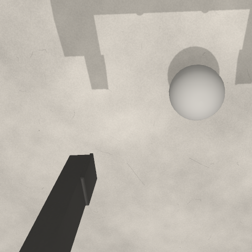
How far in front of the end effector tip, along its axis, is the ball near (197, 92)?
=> around 33 mm
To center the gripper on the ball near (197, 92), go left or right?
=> right
